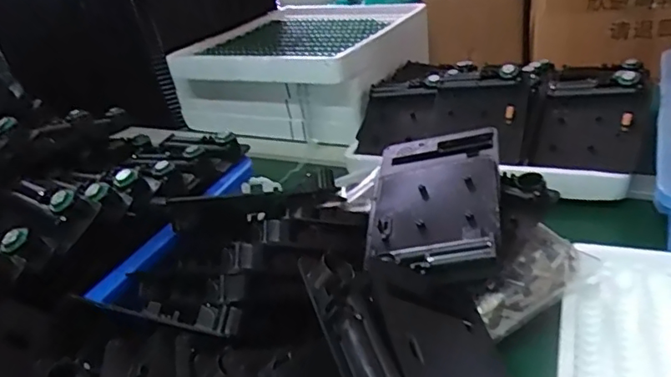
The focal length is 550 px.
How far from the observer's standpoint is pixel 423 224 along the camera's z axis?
449 mm

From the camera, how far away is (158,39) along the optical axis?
0.869 meters

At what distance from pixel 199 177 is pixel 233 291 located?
216 mm

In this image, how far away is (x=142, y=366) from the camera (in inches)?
13.07

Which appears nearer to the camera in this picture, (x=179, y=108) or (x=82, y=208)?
(x=82, y=208)

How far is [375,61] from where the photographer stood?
0.778 metres

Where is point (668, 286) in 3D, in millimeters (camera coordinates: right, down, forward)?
(273, 80, 429)

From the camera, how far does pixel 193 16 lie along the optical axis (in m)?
0.921

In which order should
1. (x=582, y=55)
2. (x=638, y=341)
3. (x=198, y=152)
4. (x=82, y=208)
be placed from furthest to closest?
(x=582, y=55)
(x=198, y=152)
(x=82, y=208)
(x=638, y=341)

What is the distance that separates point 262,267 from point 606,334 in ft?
0.850

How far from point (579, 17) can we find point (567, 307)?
4.983ft

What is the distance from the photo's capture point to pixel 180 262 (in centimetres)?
43.6

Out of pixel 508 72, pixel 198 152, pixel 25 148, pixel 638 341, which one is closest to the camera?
pixel 638 341

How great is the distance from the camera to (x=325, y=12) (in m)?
1.030

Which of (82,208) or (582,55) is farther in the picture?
(582,55)

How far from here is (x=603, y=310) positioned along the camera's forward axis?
41.4 centimetres

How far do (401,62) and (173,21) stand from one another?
363 mm

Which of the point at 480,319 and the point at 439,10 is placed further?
the point at 439,10

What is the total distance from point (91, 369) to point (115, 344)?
2.9 cm

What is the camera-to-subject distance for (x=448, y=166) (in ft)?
1.619

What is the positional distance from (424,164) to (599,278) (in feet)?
0.601

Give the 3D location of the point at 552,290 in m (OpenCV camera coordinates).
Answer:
(0.168, 0.079, 0.412)

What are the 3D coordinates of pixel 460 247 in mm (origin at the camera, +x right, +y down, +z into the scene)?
(94, 44, 406)
